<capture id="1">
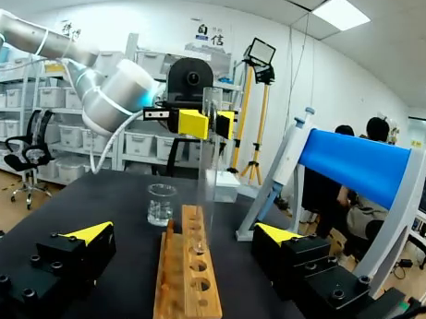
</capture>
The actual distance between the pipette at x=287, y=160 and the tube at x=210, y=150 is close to 0.6 ft.
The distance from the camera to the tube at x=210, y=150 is 0.7 ft.
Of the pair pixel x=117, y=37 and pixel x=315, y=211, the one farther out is pixel x=117, y=37.
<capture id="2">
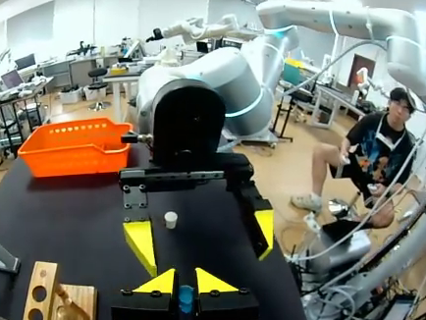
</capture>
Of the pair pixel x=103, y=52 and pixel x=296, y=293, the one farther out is pixel x=103, y=52.
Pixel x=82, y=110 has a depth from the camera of 8.7 ft.
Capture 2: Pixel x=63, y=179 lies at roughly 1.3 ft from the camera.
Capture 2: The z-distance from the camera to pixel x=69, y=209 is 1.1 ft.
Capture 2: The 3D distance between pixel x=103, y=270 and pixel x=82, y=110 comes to 10.2 ft.
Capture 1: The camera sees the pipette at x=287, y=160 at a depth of 1.1 ft.
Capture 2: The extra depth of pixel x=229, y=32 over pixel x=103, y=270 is 3.7 ft.
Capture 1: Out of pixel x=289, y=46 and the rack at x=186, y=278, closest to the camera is the rack at x=186, y=278.
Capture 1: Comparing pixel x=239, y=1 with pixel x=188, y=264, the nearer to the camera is pixel x=188, y=264.
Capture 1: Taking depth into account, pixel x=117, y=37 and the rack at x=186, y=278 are 9.0 ft apart.
